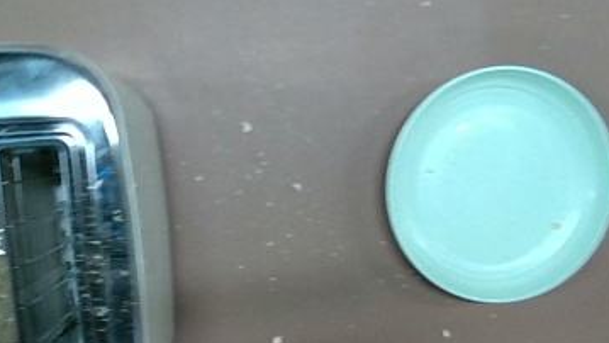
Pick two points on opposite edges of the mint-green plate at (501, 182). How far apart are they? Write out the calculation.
Physical span ≈ 20.0 cm
Opposite edges: (502, 67), (502, 303)
Span in the image = 303 − 67 = 236 px
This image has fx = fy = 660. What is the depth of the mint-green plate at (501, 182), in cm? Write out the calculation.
Depth = focal length × physical span ÷ span in the image = 660 × 20.0 ÷ 236 = 55.9 cm
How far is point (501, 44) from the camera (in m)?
0.556
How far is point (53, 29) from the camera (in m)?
0.521
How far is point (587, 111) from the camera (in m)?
0.549
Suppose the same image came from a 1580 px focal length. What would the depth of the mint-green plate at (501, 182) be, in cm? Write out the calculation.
Depth = focal length × physical span ÷ span in the image = 1580 × 20.0 ÷ 236 = 133.9 cm
